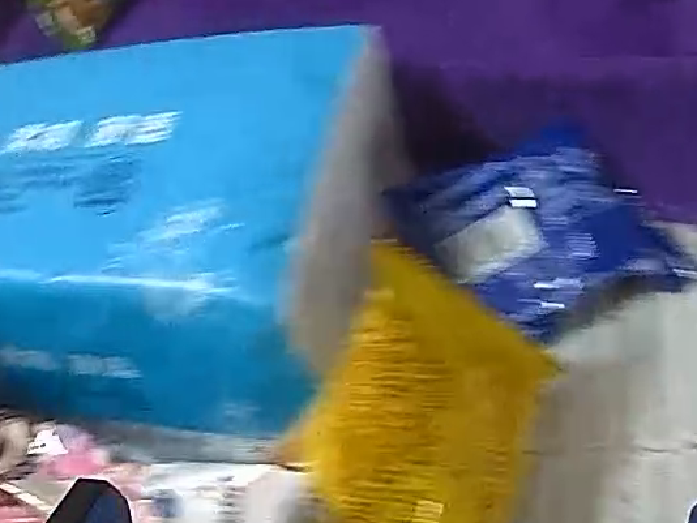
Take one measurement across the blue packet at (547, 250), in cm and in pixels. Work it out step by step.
True size ≈ 4.4 cm
Opposite edges: (508, 152), (575, 317)
Apparent size = √((575 − 508)² + (317 − 152)²) = 178 px
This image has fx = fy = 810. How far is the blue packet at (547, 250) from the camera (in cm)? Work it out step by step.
Depth = focal length × true size / apparent size = 810 × 4.4 / 178 = 20.0 cm
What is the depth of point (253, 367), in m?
0.16
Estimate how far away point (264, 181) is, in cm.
16.1
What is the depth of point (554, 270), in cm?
18.6
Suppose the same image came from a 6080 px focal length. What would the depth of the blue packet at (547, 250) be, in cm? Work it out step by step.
Depth = focal length × true size / apparent size = 6080 × 4.4 / 178 = 150.3 cm
